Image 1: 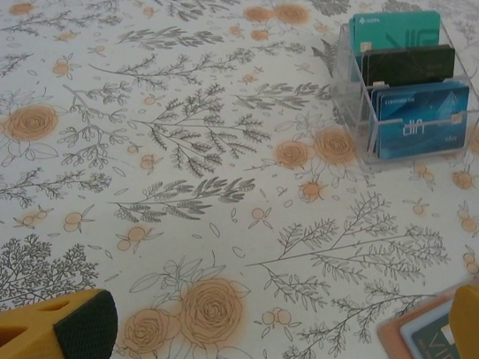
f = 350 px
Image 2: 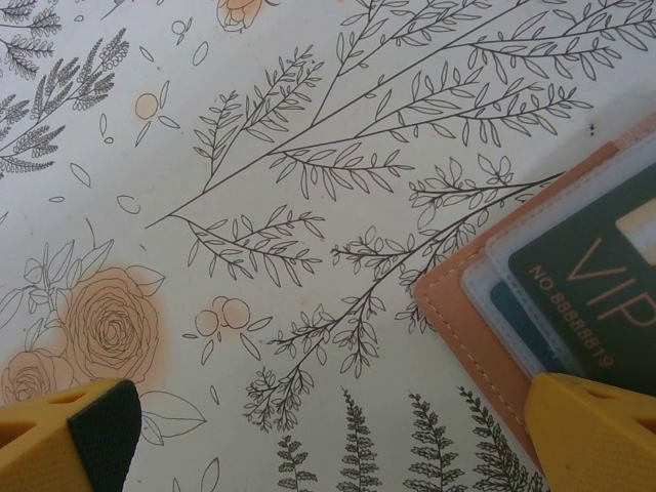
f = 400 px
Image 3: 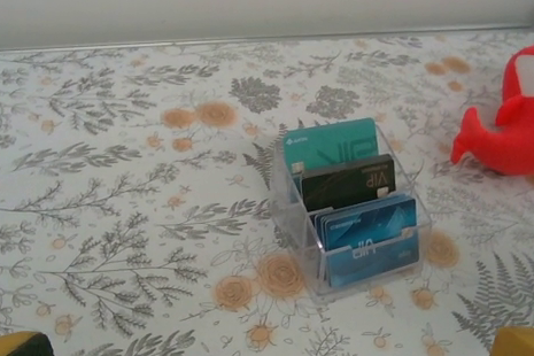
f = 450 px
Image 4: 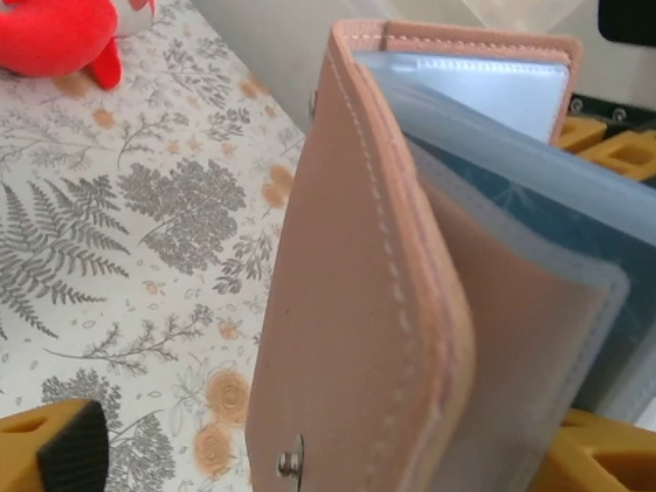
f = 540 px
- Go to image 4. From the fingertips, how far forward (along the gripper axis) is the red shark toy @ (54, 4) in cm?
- ~36.1 cm.
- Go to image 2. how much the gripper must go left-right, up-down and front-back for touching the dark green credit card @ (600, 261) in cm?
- Right 5.8 cm, up 3.2 cm, forward 0.8 cm.
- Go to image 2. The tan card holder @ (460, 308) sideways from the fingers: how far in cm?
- Right 3.3 cm.
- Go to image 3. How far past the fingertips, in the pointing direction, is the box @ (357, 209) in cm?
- ~24.1 cm.
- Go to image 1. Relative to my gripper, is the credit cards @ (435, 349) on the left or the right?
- Right.
